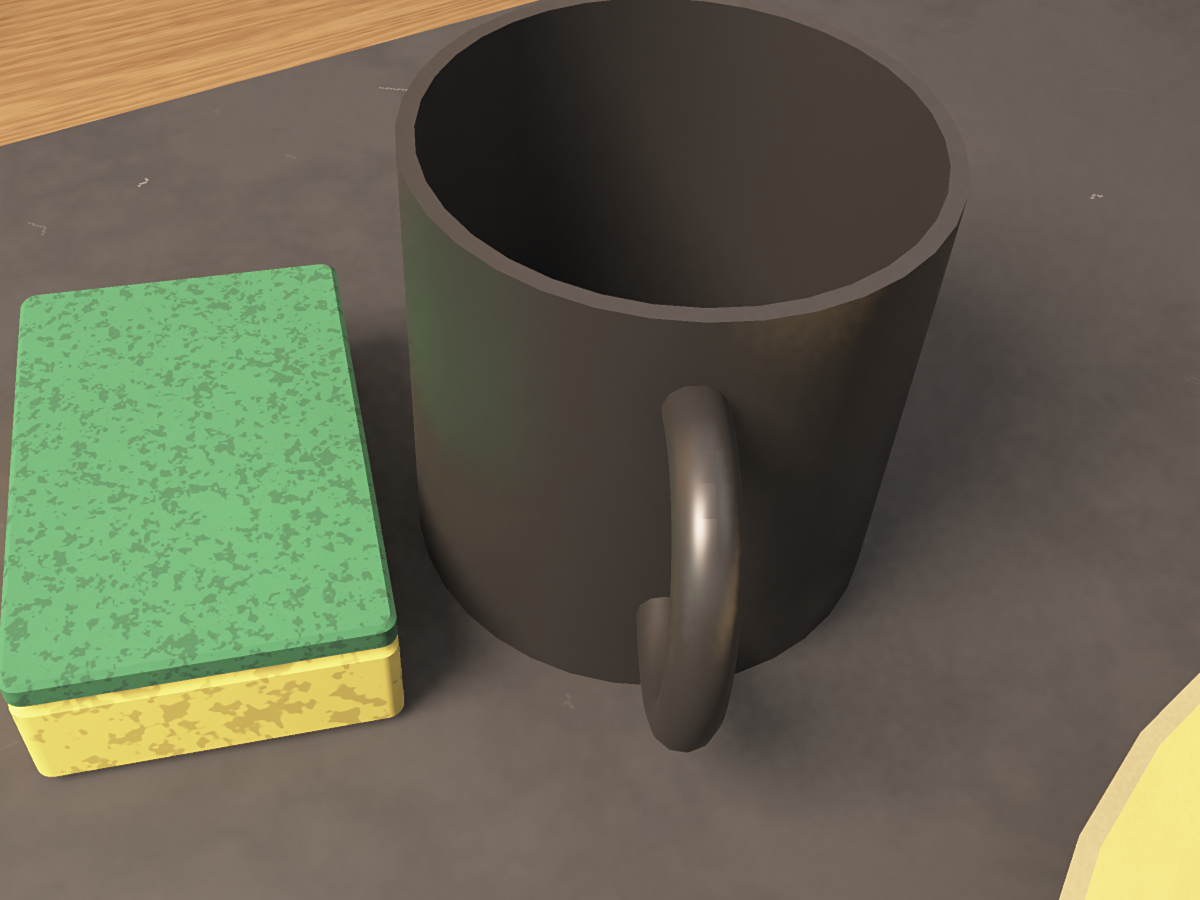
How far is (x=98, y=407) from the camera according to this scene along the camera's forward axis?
0.253m

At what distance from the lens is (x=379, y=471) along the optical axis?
28.4 centimetres

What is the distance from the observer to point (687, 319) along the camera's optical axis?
0.187 m

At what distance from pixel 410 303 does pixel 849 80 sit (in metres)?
0.088

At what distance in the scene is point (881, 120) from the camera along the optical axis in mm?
241

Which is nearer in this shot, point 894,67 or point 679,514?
point 679,514

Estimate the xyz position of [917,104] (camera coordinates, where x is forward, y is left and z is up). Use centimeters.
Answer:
(22.9, -5.3, 5.8)

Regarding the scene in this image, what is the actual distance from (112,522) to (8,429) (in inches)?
2.66

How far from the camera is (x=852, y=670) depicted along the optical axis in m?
0.256

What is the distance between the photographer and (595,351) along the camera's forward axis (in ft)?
0.635

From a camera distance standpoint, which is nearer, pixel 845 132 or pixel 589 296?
pixel 589 296

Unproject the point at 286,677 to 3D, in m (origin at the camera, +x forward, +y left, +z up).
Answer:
(0.225, 0.052, -0.037)

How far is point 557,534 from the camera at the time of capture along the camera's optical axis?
0.225 m

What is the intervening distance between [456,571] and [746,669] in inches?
2.24

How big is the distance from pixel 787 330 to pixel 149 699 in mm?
118

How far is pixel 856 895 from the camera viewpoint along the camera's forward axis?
0.225 m

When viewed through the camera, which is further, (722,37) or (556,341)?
(722,37)
